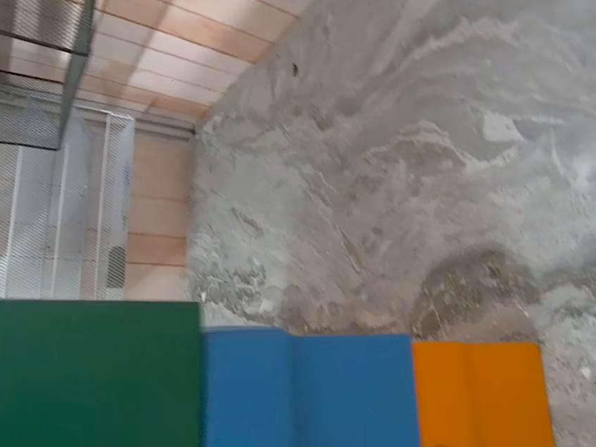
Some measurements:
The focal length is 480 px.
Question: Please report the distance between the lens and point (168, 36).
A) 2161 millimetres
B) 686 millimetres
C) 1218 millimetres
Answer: B)

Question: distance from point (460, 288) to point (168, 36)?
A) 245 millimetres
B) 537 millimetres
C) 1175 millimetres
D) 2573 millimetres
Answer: B)

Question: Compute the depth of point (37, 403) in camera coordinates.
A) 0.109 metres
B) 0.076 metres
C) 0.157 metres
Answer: C)

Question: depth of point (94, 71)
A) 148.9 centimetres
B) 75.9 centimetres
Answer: B)

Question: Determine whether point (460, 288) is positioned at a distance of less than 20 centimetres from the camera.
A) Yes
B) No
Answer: B)

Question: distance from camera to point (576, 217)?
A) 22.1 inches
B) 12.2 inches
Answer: B)

